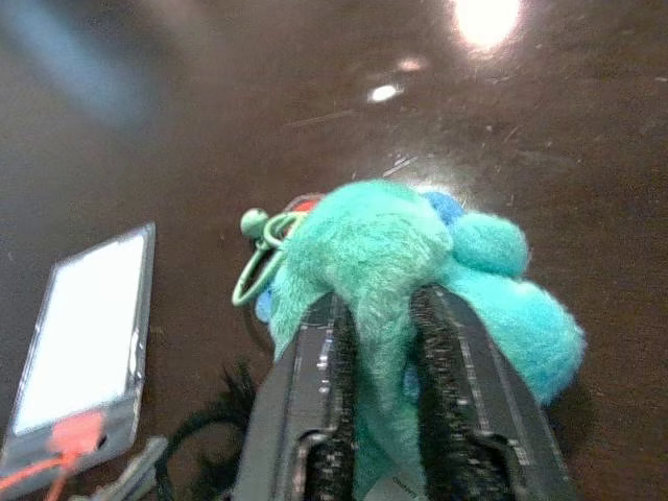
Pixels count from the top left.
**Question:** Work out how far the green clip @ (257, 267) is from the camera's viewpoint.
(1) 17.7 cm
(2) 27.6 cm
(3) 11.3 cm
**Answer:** (1) 17.7 cm

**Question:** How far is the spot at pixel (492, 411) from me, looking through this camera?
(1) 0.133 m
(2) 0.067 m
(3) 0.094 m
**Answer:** (2) 0.067 m

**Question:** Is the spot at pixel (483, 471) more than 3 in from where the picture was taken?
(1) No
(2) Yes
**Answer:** (1) No

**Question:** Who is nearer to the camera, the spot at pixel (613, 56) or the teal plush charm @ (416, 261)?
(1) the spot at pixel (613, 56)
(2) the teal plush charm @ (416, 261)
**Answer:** (2) the teal plush charm @ (416, 261)

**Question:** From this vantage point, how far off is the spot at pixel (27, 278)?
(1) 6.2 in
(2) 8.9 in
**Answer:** (2) 8.9 in

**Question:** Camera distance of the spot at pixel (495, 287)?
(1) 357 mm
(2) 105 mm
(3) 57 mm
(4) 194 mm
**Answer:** (2) 105 mm

